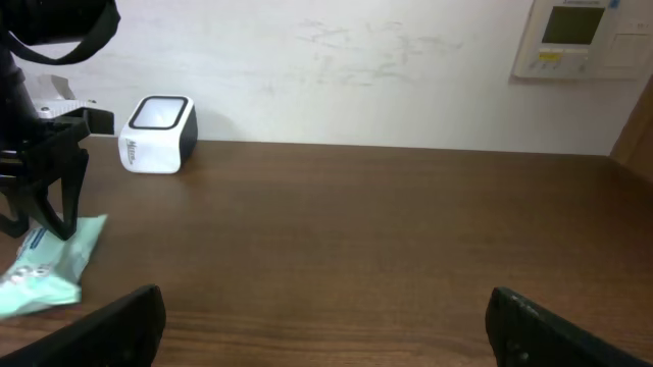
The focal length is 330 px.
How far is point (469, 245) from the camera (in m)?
0.389
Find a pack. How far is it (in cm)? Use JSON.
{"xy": [51, 267], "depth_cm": 27.9}
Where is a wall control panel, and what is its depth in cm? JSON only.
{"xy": [575, 37], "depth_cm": 54.4}
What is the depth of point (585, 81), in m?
0.579
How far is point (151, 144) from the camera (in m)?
0.483
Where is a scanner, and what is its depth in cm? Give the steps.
Position in the image: (158, 133)
Opposite edges: (119, 134), (197, 134)
Span in pixels = 197 - 119 = 78 px
Real span ≈ 11.8 cm
Distance from the camera = focal length · real span / span in pixels = 330 · 11.8 / 78 = 49.9 cm
